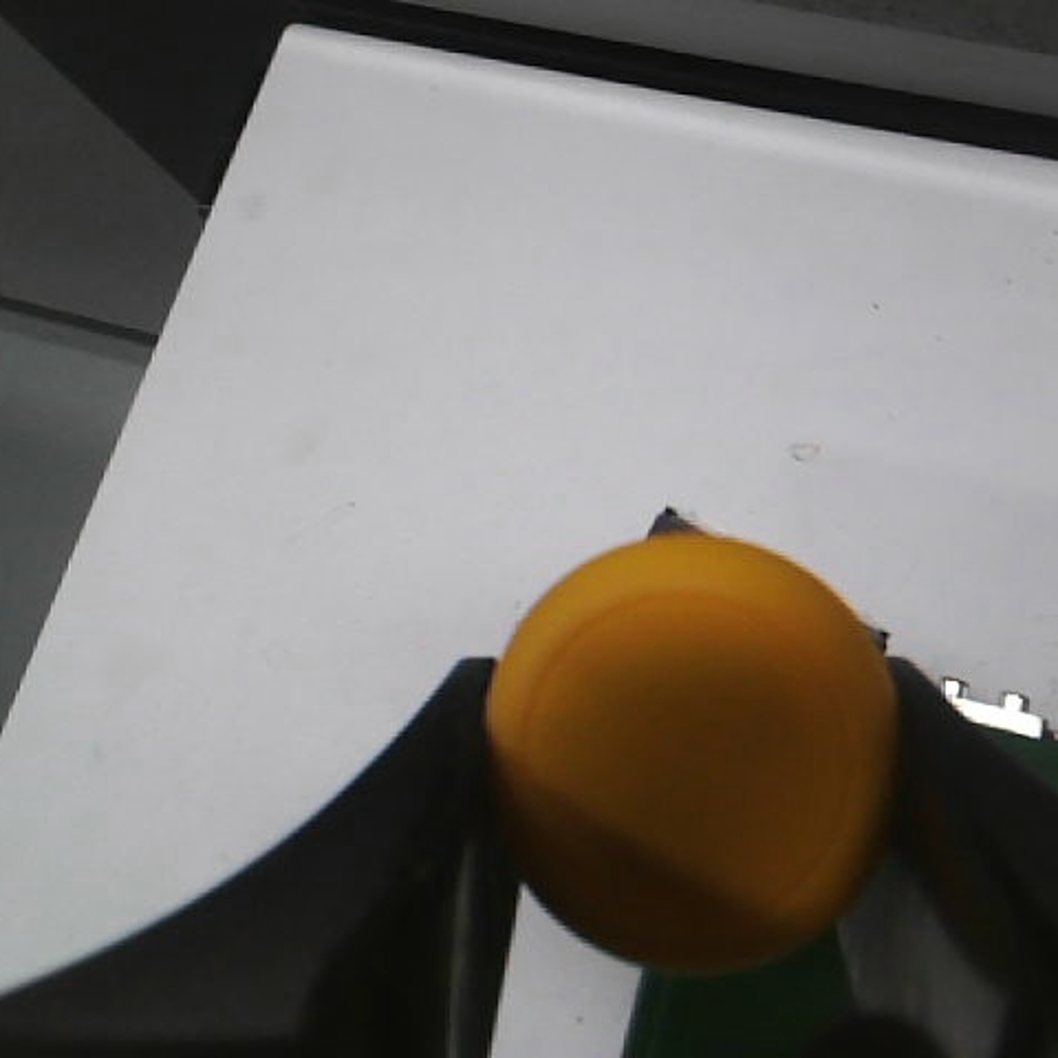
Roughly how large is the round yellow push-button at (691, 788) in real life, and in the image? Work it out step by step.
True size: about 4.0 cm
Endpoints: (691, 534), (691, 970)
Size in pixels = 970 - 534 = 436 px
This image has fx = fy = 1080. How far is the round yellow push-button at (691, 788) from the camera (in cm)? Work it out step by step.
Distance = focal length * true size / size in pixels = 1080 * 4.0 / 436 = 9.9 cm
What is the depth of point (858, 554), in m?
0.339
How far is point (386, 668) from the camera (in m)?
0.348
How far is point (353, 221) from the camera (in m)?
0.389
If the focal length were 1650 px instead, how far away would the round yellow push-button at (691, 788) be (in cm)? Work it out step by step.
Distance = focal length * true size / size in pixels = 1650 * 4.0 / 436 = 15.1 cm
